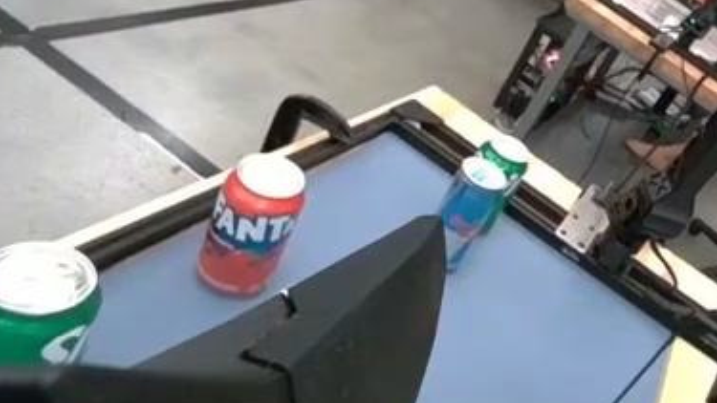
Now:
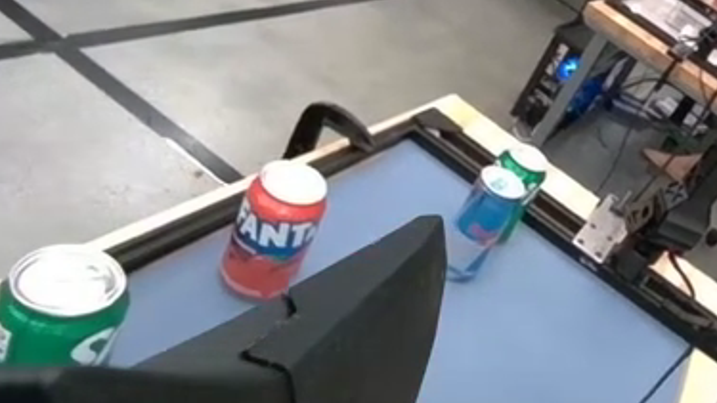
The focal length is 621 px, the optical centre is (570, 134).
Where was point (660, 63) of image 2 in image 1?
[642, 54]
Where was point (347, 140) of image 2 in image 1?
[326, 133]
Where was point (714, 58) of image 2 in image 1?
[695, 48]
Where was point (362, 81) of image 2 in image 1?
[342, 73]
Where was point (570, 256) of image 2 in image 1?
[553, 247]
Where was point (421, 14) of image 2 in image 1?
[402, 5]
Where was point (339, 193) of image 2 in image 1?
[317, 186]
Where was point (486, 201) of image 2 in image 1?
[467, 192]
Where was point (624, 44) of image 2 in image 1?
[605, 35]
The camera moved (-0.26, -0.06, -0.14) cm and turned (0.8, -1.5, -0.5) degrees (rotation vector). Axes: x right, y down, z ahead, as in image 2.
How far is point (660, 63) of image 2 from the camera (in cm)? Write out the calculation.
In image 1: (642, 54)
Lens distortion: small
With the camera's turn undone = (642, 54) rotated by (-0.8, 1.5, 0.5) degrees = (659, 63)
Shift in x = 659 - 660 = -1 px, too small to triangulate
Depth ~ 192.9 cm
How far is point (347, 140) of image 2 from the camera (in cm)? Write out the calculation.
In image 1: (326, 133)
Lens distortion: small
With the camera's turn undone = (326, 133) rotated by (-0.8, 1.5, 0.5) degrees = (345, 140)
Shift in x = 345 - 347 = -2 px, too small to triangulate
Depth ~ 76.8 cm
